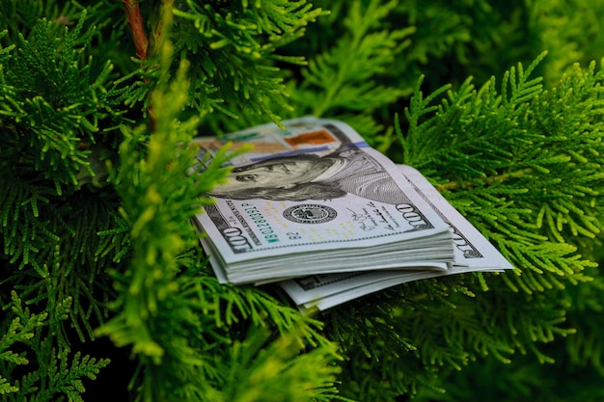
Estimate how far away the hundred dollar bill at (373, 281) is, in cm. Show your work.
Edges: (423, 176), (295, 304)
Physical size ≈ 5.4 cm
Size in the image = √((423 - 295)² + (304 - 176)²) = 181 px
Focal length ≈ 1700 px
Depth = focal length · physical size / size in the image = 1700 · 5.4 / 181 = 50.7 cm
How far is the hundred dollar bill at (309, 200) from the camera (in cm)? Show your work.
Edges: (208, 242), (442, 219)
Physical size ≈ 7.2 cm
Size in the image = √((442 - 208)² + (242 - 219)²) = 235 px
Depth = focal length · physical size / size in the image = 1700 · 7.2 / 235 = 52.1 cm
